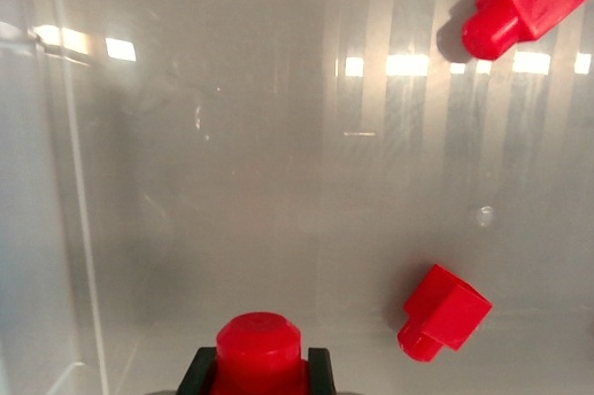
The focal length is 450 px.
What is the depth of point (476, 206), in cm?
28.3
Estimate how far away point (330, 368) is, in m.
0.14
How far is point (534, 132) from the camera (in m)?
0.27
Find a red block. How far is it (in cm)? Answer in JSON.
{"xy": [445, 309], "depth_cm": 26.6}
